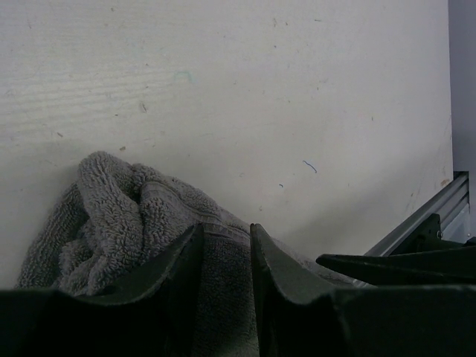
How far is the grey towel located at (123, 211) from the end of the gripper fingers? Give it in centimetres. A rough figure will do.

5

